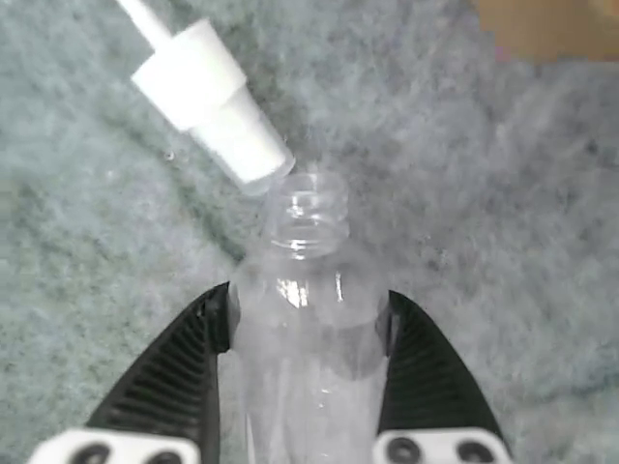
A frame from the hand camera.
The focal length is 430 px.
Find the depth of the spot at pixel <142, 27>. 11.6 cm
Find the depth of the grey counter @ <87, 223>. 13.8 cm
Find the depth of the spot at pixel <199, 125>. 11.1 cm
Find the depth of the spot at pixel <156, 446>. 7.5 cm
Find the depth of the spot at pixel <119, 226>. 13.8 cm
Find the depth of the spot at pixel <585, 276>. 14.7 cm
